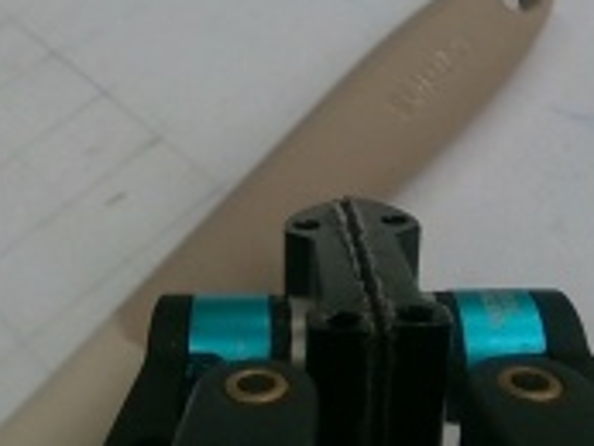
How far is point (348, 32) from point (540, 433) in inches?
5.05

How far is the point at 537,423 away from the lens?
62 mm

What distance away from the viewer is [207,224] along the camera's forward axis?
0.122 meters

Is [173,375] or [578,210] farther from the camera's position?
[578,210]

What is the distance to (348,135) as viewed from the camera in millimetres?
141

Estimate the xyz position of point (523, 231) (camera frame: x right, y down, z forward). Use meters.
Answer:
(0.042, 0.002, 0.140)

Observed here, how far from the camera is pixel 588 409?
64mm

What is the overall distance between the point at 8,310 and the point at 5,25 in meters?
0.081

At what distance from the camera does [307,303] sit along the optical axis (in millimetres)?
82

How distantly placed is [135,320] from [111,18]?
0.306 ft

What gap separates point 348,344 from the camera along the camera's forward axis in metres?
0.074

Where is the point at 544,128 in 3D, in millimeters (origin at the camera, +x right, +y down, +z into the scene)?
(50, -19, 154)

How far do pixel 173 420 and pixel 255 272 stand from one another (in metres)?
0.043

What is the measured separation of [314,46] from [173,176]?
0.047 meters

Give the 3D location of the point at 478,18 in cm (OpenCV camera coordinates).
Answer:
(3.9, -4.4, 16.5)

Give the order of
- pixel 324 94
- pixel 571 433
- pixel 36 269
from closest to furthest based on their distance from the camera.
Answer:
pixel 571 433, pixel 36 269, pixel 324 94

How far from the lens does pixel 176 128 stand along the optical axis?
0.522 ft

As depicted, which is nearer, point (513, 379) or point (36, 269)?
point (513, 379)

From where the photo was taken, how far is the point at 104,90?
0.166 meters

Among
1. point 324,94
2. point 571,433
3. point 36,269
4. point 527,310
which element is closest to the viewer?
point 571,433

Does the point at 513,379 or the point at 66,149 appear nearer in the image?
the point at 513,379

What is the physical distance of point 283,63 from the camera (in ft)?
0.554

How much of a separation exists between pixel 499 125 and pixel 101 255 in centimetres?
8.4
